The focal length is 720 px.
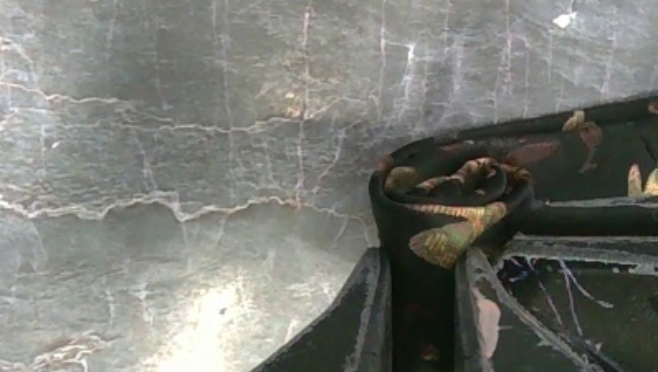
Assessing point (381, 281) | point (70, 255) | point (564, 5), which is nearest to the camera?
point (381, 281)

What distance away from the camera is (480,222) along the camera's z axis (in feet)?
0.447

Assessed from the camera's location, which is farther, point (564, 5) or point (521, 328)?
point (564, 5)

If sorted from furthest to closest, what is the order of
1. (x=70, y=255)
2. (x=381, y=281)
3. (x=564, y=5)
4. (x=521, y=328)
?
1. (x=564, y=5)
2. (x=70, y=255)
3. (x=381, y=281)
4. (x=521, y=328)

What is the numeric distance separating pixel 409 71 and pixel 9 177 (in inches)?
3.50

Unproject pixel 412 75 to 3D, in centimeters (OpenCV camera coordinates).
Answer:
(2.1, -2.7, 17.4)

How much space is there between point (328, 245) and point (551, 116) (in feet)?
0.229

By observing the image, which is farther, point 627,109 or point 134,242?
point 627,109

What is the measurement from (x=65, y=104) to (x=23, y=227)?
2.6cm

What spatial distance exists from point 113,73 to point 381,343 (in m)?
0.086

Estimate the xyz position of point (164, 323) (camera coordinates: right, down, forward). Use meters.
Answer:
(-0.037, 0.031, 0.170)

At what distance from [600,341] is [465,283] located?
0.132 ft

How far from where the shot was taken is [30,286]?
0.520 feet

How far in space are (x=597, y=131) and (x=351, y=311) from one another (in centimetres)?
11.2

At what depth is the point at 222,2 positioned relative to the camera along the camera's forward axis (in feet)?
0.510

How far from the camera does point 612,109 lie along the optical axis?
0.634 feet

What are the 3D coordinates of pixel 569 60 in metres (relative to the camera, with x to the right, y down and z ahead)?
(0.065, -0.034, 0.187)

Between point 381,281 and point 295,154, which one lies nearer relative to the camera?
point 381,281

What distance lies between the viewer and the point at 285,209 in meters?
0.172

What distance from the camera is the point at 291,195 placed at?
0.172 m

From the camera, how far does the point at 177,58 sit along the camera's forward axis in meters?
0.156

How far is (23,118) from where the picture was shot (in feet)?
0.491

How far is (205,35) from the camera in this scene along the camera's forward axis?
156 millimetres
